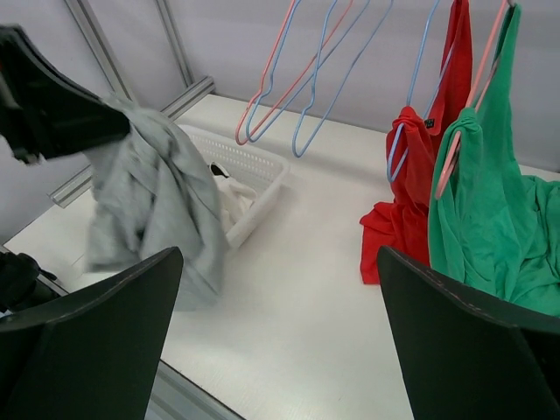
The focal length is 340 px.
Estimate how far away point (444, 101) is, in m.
0.48
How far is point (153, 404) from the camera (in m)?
0.51
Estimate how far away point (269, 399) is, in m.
0.50
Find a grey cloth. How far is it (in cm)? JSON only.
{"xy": [156, 196], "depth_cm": 34.0}
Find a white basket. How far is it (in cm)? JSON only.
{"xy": [261, 170], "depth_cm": 73.5}
